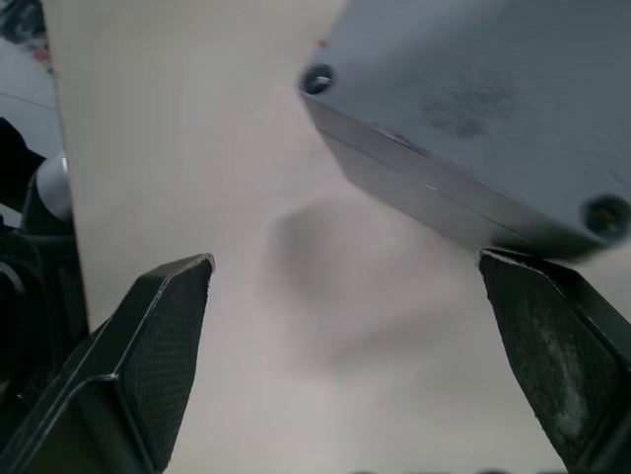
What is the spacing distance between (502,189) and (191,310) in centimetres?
6.7

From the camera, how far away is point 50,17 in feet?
0.677

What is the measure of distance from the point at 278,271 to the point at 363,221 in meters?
0.034

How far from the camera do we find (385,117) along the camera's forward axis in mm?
77

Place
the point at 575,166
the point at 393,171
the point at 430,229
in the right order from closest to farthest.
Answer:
the point at 575,166 → the point at 393,171 → the point at 430,229

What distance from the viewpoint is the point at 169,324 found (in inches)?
2.83

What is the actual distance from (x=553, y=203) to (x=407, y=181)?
3.5 cm

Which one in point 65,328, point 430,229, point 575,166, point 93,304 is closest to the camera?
point 575,166

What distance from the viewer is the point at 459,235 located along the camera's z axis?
0.357 feet

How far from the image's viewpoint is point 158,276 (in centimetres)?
7.5

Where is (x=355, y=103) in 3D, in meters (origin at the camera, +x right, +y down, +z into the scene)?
(0.008, -0.027, 0.080)

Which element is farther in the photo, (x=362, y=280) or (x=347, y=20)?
(x=362, y=280)

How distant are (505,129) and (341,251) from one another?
7.1 cm

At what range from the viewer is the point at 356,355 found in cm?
12.2

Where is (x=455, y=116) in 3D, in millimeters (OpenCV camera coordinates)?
(27, -23, 74)

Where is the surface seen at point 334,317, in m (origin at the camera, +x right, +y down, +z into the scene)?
(0.007, 0.027, 0.128)

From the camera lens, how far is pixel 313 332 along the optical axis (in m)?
0.128

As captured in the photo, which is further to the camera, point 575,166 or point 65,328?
point 65,328

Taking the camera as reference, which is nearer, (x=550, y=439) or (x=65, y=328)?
(x=550, y=439)

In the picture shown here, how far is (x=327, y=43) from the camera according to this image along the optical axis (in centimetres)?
8.5

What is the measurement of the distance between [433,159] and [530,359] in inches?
1.75

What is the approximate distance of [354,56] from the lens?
0.082 metres
